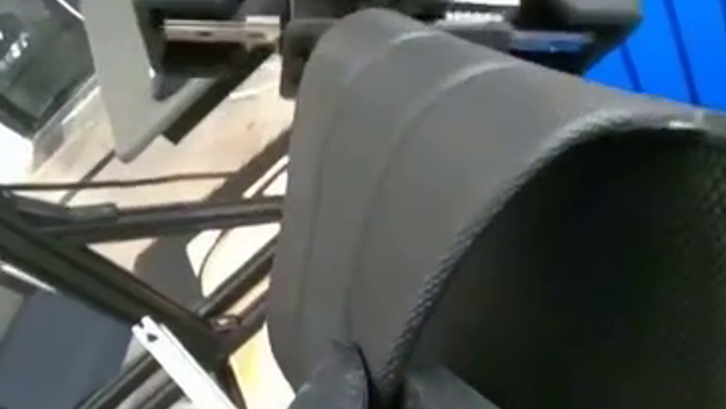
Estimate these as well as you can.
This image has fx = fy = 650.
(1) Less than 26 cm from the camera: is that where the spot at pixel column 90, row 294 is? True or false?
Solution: False
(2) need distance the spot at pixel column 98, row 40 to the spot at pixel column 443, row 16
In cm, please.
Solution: ~101.9 cm
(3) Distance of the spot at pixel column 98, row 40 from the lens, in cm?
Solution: The camera is 111.0 cm from the spot at pixel column 98, row 40.
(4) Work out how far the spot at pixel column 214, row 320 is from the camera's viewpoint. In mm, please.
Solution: Close to 633 mm.
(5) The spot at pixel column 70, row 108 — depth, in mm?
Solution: Somewhere near 3511 mm.
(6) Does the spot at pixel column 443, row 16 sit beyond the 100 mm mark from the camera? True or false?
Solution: True
